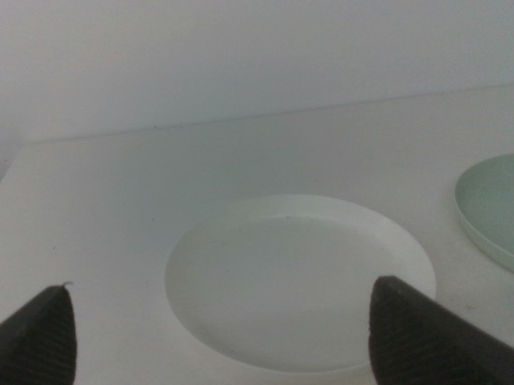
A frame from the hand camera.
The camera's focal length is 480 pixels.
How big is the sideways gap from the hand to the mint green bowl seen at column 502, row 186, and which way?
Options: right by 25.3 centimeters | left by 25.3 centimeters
right by 25.3 centimeters
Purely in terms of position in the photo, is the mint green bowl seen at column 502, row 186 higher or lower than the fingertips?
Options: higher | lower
higher
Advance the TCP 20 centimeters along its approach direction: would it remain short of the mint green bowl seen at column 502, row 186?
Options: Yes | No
Yes
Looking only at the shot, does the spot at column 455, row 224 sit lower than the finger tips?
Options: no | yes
no
